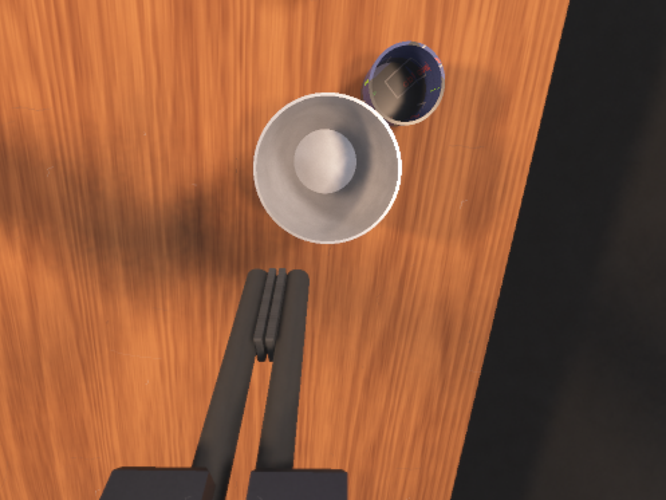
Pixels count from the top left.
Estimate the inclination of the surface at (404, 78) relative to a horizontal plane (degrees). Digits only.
0
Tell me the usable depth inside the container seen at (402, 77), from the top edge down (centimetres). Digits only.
6
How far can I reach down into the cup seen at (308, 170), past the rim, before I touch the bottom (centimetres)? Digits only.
10
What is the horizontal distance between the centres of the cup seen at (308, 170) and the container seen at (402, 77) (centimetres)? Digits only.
8
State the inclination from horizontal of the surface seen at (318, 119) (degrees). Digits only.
75
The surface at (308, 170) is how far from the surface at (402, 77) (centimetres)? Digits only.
11
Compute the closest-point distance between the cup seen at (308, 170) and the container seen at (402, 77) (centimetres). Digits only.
1
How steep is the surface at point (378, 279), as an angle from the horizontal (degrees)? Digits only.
0
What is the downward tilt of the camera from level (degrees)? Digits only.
73
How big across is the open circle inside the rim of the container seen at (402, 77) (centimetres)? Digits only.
5
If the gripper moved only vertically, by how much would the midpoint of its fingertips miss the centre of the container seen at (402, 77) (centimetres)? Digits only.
11
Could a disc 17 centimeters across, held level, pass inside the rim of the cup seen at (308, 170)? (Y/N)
N
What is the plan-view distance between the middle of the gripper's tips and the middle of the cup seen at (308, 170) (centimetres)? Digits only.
3
